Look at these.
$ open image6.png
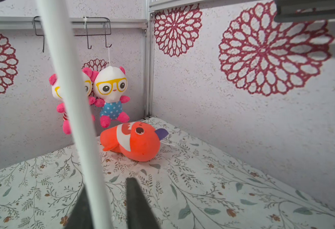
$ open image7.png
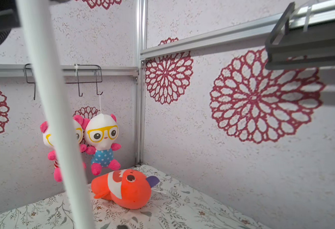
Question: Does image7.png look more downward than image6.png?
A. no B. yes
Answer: A

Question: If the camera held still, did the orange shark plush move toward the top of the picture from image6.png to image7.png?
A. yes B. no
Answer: B

